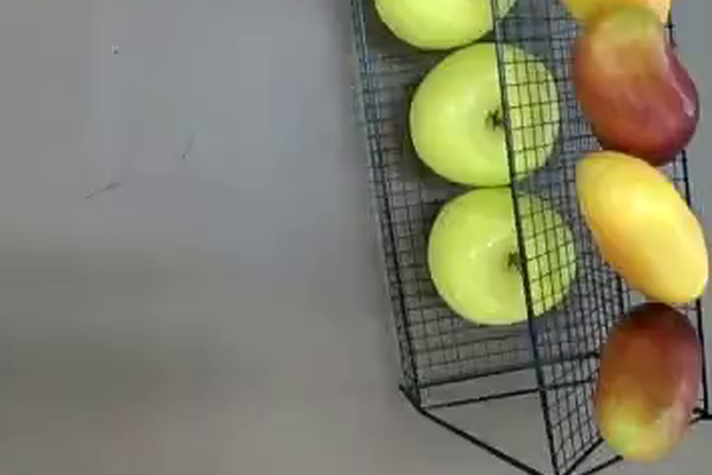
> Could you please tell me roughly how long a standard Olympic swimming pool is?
50 metres
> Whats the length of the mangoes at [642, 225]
Around 4.5 in long.
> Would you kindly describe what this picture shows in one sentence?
A black wire rack holding green apples and a row of red and yellow mangoes stands on a plain grey surface.
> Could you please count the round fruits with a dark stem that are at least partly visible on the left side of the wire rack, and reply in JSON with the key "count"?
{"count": 3}
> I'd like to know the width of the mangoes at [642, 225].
It's about 2.3 in across.
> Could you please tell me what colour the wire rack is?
Black
